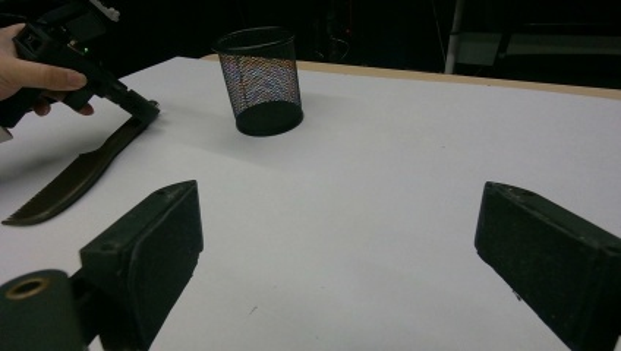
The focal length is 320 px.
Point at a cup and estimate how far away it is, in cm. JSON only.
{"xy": [255, 50], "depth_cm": 30.1}
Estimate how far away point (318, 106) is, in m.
0.410
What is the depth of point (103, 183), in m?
0.317
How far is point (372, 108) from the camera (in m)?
0.389
